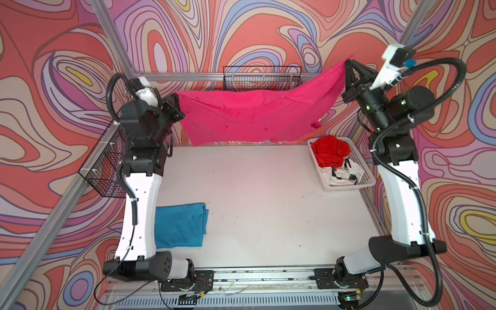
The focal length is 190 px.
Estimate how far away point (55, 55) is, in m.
0.552
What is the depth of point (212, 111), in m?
0.765
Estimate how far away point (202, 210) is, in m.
0.911
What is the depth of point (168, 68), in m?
0.911
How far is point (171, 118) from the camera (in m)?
0.535
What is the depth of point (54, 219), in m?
0.520
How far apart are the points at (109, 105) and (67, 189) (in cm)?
40.9
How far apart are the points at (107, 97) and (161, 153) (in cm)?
15.0
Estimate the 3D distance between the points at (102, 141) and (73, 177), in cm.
16.9
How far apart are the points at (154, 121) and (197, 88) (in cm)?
61.5
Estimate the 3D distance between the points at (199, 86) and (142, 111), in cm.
64.8
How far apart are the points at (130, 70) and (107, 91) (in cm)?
65.5
